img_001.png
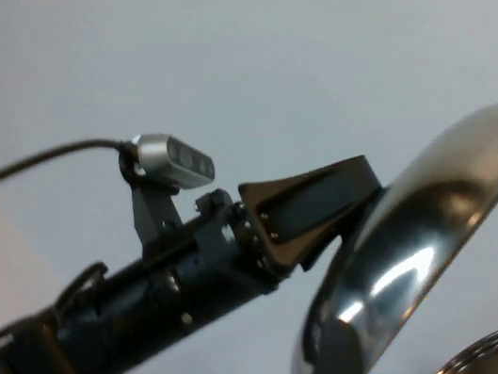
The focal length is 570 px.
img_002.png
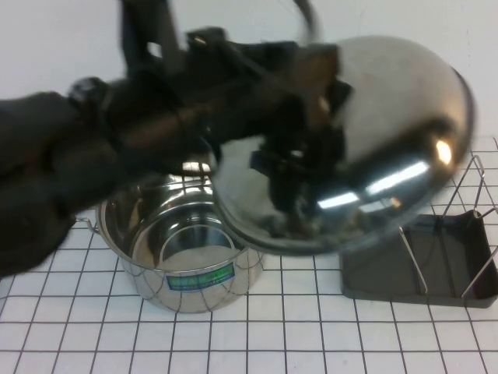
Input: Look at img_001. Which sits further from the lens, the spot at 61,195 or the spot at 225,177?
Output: The spot at 61,195
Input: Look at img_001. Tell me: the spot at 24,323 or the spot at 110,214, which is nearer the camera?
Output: The spot at 24,323
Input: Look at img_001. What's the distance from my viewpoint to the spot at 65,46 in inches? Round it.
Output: 32 inches
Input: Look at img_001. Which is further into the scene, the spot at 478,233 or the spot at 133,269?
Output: The spot at 478,233
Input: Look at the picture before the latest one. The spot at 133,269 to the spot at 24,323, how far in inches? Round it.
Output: 3 inches
